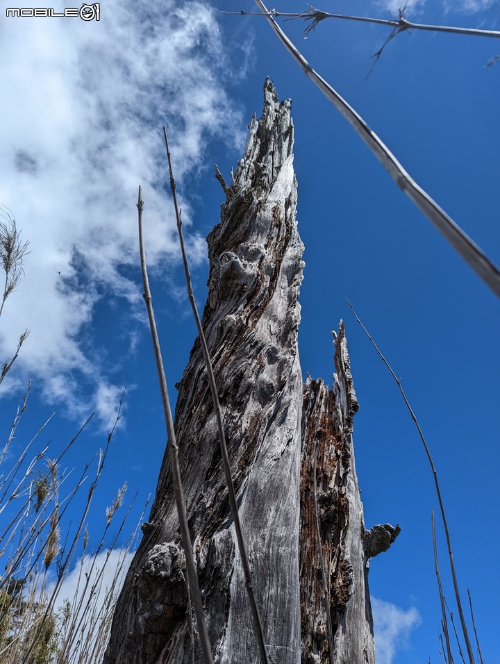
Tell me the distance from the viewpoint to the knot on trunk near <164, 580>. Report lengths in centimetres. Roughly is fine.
165 cm
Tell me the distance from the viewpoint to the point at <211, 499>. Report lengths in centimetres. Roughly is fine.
193 cm
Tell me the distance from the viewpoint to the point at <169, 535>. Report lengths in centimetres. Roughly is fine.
187 cm
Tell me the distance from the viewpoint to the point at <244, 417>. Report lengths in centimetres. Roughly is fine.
217 cm
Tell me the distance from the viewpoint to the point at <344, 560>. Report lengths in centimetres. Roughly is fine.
210 cm
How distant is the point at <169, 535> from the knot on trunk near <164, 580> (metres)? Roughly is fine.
0.22 m
